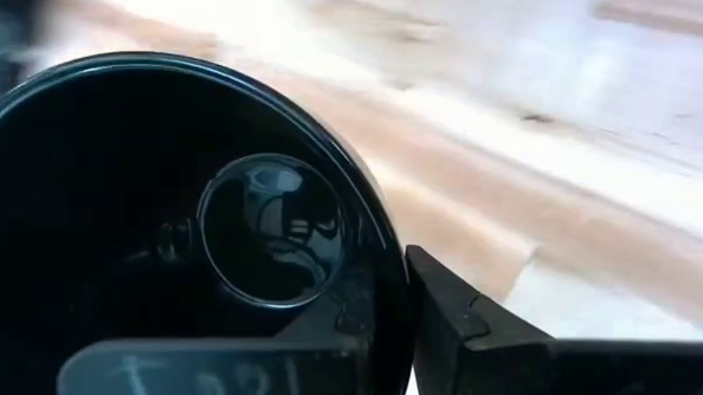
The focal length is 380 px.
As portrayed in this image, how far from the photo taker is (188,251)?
0.456 feet

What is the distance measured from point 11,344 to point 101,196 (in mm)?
47

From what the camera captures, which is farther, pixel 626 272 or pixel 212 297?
pixel 626 272

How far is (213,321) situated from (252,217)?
0.04 metres

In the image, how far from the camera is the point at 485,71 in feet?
0.66

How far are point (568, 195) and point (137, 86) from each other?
7.36 inches

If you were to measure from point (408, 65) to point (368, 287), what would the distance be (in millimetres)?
175

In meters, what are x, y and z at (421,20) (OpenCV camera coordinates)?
(0.040, -0.101, 0.217)

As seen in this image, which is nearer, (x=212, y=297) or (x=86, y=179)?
(x=86, y=179)

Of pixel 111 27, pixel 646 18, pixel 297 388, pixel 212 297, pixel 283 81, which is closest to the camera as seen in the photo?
pixel 297 388

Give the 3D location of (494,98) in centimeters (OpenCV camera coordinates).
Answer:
(7.5, -5.2, 20.1)

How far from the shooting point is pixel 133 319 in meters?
0.13

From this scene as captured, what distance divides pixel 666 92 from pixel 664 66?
0.45 inches

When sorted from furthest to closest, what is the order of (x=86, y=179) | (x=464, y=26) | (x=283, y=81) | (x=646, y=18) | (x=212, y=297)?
1. (x=283, y=81)
2. (x=464, y=26)
3. (x=646, y=18)
4. (x=212, y=297)
5. (x=86, y=179)

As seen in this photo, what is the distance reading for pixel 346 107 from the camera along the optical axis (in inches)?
9.60

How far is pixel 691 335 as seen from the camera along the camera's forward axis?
167 millimetres

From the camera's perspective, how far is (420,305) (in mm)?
84

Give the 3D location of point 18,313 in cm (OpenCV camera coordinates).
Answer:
(-9.6, 3.3, 10.9)

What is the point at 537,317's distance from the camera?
197 mm

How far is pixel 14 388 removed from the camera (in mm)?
105

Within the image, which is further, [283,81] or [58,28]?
[58,28]

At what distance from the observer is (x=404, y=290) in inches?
3.40

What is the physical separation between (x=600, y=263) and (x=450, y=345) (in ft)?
0.51
